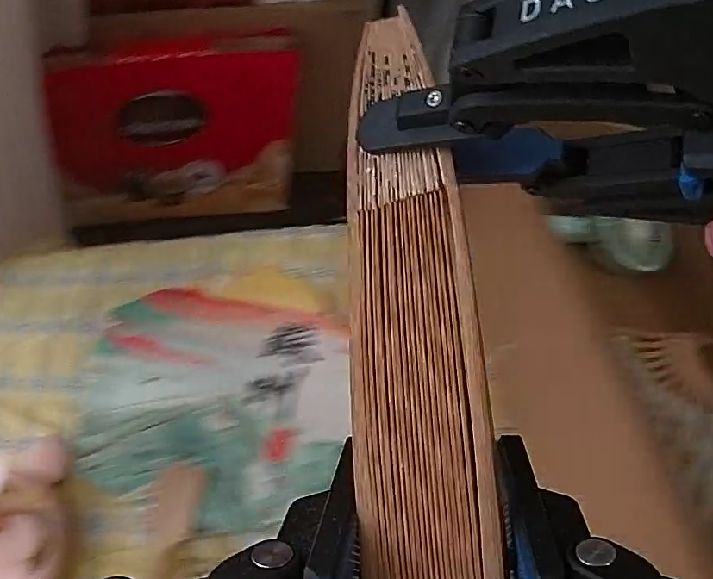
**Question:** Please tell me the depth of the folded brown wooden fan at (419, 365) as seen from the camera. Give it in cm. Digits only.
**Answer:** 11.2

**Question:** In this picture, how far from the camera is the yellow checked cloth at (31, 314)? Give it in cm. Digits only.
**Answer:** 34.7

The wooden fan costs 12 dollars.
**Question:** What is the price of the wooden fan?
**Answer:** The wooden fan costs 12 dollars.

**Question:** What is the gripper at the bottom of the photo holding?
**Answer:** A folded wooden fan

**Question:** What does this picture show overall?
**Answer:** A folded wooden fan stands upright between black gripper jaws, with a red box, a checked cloth and a painted round piece blurred in the background.

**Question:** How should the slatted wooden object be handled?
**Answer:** Grip it gently while it is closed so its thin slats don't crack.

